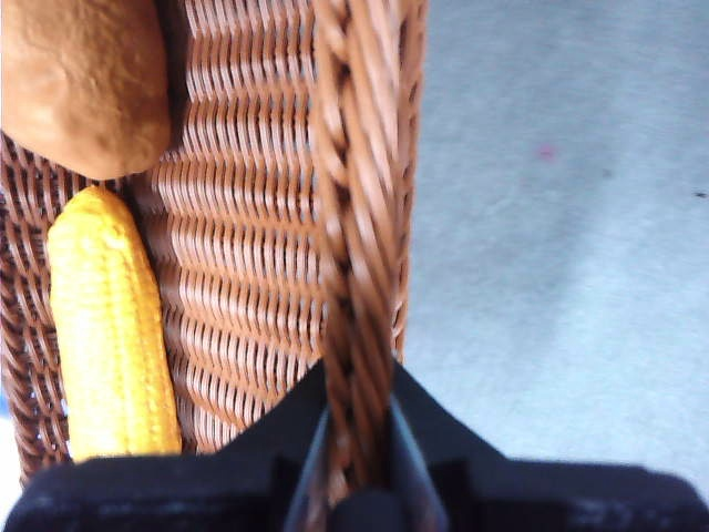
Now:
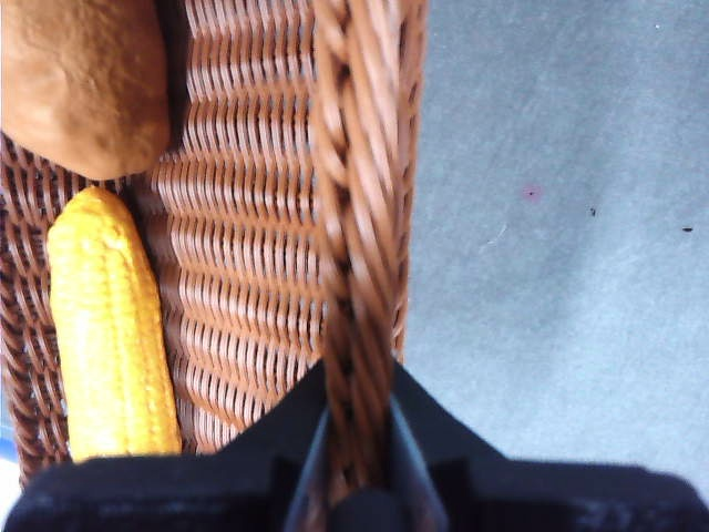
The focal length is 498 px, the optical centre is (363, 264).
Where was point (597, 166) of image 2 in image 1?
[613, 127]
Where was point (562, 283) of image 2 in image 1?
[571, 246]
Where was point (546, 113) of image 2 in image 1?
[564, 69]
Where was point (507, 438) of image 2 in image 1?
[509, 400]
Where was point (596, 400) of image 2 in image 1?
[599, 364]
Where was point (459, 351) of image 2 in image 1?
[463, 314]
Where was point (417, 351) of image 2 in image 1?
[421, 313]
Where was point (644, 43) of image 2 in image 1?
[666, 0]
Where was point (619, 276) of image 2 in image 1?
[629, 240]
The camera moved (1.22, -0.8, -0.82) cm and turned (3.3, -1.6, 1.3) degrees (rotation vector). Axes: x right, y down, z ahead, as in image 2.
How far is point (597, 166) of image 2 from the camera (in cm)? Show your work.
Match in image 1: (613, 127)
Lens distortion: small
Corrected for the turn = (613, 127) rotated by (-3.3, 1.6, -1.3) degrees = (624, 150)
Shift in x = 624 - 597 = 27 px
Pixels from centre = 624 - 363 = 261 px
Depth = (focal length * move right - pixels from centre * move ahead) / shift = (498 * 1.22 - 261 * (-0.82)) / 27 = (607.56 - (-214.02)) / 27 = 821.58 / 27 = 30.4 cm
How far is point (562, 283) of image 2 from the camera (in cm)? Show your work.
Match in image 1: (571, 246)
Lens distortion: small
Corrected for the turn = (571, 246) rotated by (-3.3, 1.6, -1.3) degrees = (587, 270)
Shift in x = 587 - 562 = 25 px
Pixels from centre = 587 - 363 = 224 px
Depth = (focal length * move right - pixels from centre * move ahead) / shift = (498 * 1.22 - 224 * (-0.82)) / 25 = (607.56 - (-183.68)) / 25 = 791.24 / 25 = 31.6 cm
